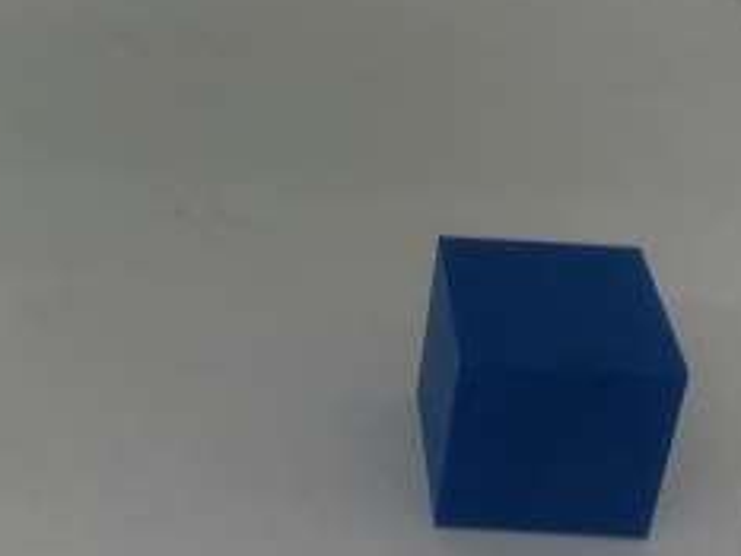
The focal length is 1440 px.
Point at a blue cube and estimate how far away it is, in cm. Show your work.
Location: (539, 382)
Opposite edges: (545, 530), (562, 242)
Apparent span = sqrt((562 - 545)^2 + (530 - 242)^2) = 289 px
True span: about 7.0 cm
Depth = focal length * true span / apparent span = 1440 * 7.0 / 289 = 34.9 cm
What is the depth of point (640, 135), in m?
0.527
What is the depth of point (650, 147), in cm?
51.8
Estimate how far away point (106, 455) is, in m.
0.359
